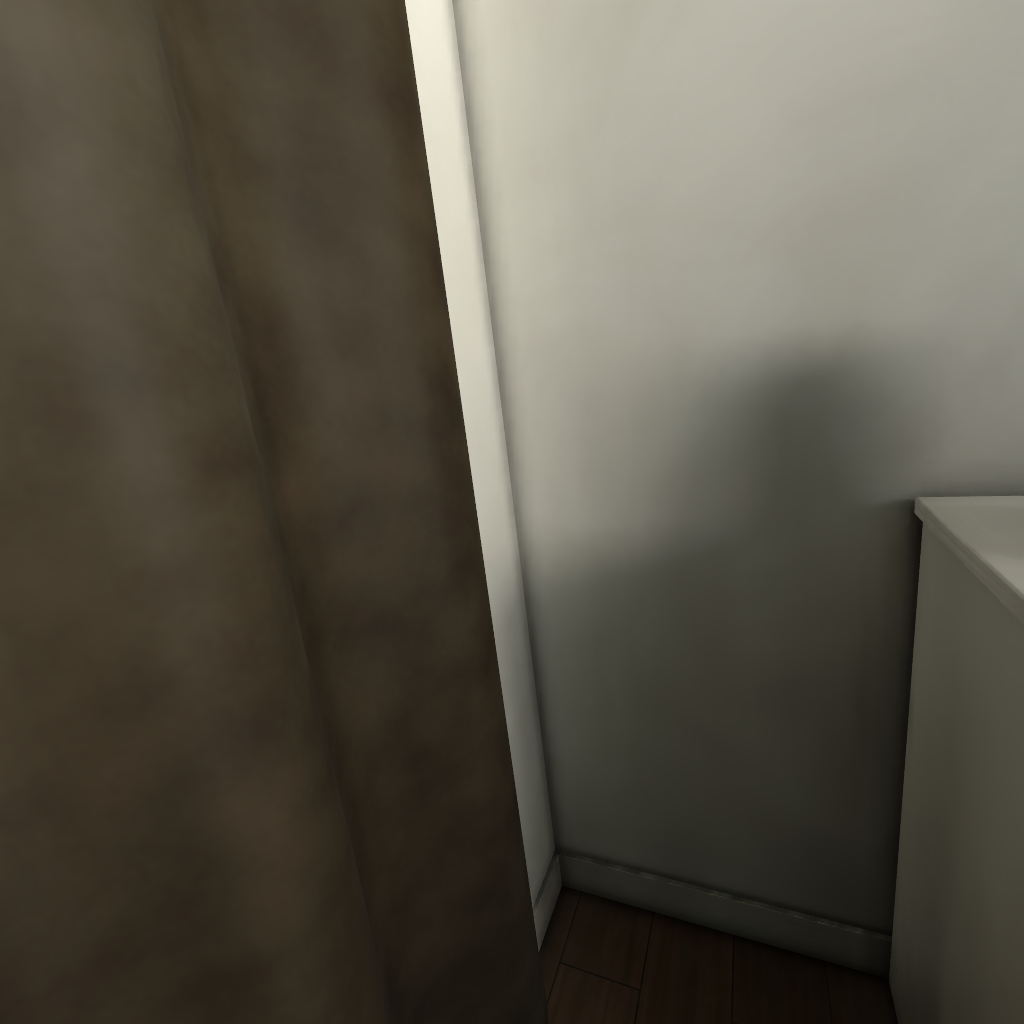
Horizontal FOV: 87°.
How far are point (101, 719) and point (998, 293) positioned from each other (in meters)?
0.876

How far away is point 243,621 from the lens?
0.926 feet

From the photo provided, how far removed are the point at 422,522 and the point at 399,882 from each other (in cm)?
35.4

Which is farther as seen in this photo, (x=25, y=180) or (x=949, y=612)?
(x=949, y=612)

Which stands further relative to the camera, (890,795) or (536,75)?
(890,795)

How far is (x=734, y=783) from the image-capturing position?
88.8 cm

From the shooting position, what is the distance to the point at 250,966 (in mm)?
304

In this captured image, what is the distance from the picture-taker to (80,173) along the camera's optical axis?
0.713 ft

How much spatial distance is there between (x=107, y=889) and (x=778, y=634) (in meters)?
0.792

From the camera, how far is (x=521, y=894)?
0.618m

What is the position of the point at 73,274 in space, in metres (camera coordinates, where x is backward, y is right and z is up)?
(-0.220, -0.179, 0.097)

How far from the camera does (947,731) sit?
0.595 m

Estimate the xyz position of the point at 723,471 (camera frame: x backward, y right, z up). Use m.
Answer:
(-0.761, 0.298, 0.057)

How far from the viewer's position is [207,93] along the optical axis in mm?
345

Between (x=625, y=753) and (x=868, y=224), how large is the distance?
0.854 meters

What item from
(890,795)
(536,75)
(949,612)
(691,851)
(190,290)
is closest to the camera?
(190,290)

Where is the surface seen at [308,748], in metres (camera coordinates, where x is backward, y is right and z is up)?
(-0.327, -0.123, -0.143)

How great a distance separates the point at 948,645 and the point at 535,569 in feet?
1.808

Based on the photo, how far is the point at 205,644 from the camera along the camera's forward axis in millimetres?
267

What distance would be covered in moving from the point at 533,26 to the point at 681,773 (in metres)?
1.129

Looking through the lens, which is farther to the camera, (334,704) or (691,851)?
(691,851)

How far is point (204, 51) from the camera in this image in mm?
344

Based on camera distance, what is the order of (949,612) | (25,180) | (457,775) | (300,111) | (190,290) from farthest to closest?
(949,612)
(457,775)
(300,111)
(190,290)
(25,180)
